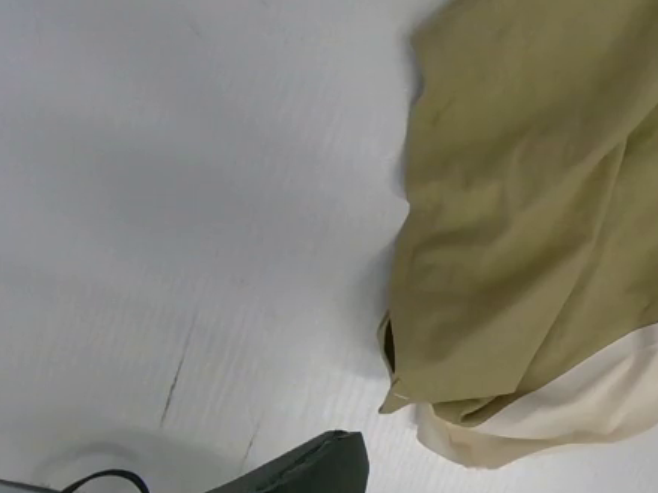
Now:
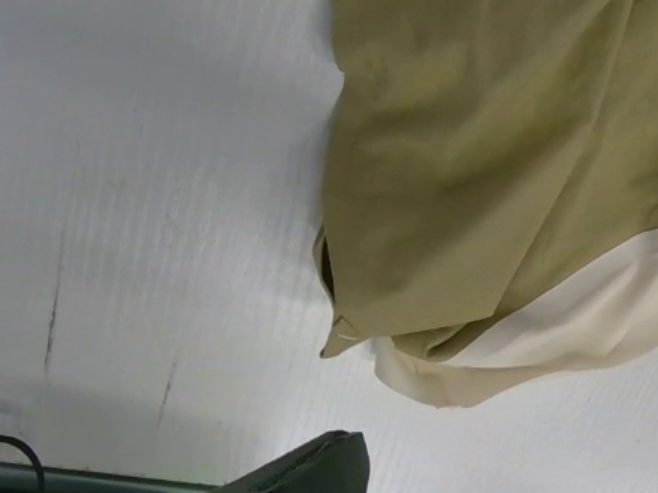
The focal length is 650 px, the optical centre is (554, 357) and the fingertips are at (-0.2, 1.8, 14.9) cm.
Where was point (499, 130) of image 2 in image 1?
[523, 246]
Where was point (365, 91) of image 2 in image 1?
[425, 218]
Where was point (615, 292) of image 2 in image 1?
[616, 378]
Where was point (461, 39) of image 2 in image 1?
[497, 181]
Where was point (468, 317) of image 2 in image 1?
[495, 391]
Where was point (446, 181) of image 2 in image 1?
[481, 283]
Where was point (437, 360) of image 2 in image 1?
[468, 426]
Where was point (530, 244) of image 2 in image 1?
[545, 335]
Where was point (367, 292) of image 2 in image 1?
[419, 360]
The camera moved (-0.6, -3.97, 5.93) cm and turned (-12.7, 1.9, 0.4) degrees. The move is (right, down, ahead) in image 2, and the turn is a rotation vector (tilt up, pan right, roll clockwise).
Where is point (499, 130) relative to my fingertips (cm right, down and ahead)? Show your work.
In image 1: (523, 246)
Lens distortion: small
With the camera's turn undone = (523, 246) rotated by (12.7, -1.9, -0.4) degrees = (497, 89)
Parallax in y = 89 - 130 = -41 px
Pixels from centre = 89 - 357 = -268 px
Depth = (focal length * move down - pixels from centre * move ahead) / parallax = (650 * (-3.97) - (-268) * 5.93) / (-41) = (-2580.5 - (-1589.24)) / (-41) = -991.26 / (-41) = 24.2 cm
Right of the camera = (x - centre x) * depth / focal length = (499 - 554) * 24.2 / 650 = -2.0 cm
Down from the camera = (y - centre y) * depth / focal length = (130 - 357) * 24.2 / 650 = -8.5 cm
From the fingertips = (right, down, depth) - fingertips = (-2.0, -8.5, 24.2) - (-0.2, 1.8, 14.9) = (-1.8, -10.3, 9.3) cm
Would the fingertips close on that exact spot? no
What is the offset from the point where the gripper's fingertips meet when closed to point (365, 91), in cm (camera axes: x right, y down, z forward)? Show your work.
In image 1: (425, 218)
Lens distortion: small
With the camera's turn undone = (425, 218) rotated by (12.7, -1.9, -0.4) degrees = (390, 56)
Parallax in y = 56 - 91 = -35 px
Pixels from centre = 56 - 357 = -301 px
Depth = (focal length * move down - pixels from centre * move ahead) / parallax = (650 * (-3.97) - (-301) * 5.93) / (-35) = (-2580.5 - (-1784.93)) / (-35) = -795.57 / (-35) = 22.7 cm
Right of the camera = (x - centre x) * depth / focal length = (365 - 554) * 22.7 / 650 = -6.6 cm
Down from the camera = (y - centre y) * depth / focal length = (91 - 357) * 22.7 / 650 = -9.3 cm
From the fingertips = (right, down, depth) - fingertips = (-6.6, -9.3, 22.7) - (-0.2, 1.8, 14.9) = (-6.4, -11.1, 7.8) cm
Would the fingertips close on that exact spot? no
